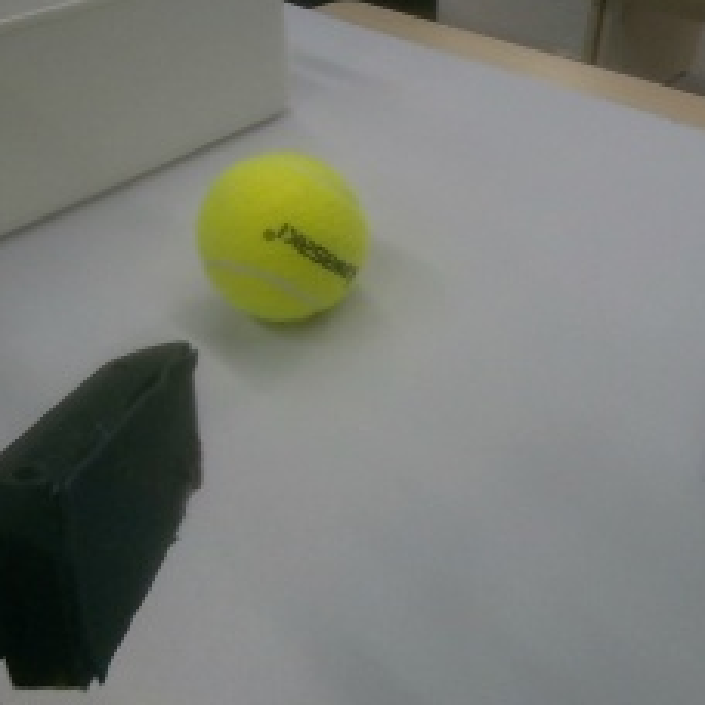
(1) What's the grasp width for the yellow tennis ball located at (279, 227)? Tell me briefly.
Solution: The true width of the yellow tennis ball located at (279, 227) is 6.3 cm.
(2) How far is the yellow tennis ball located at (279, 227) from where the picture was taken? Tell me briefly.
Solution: The yellow tennis ball located at (279, 227) is at a depth of 24.2 cm.
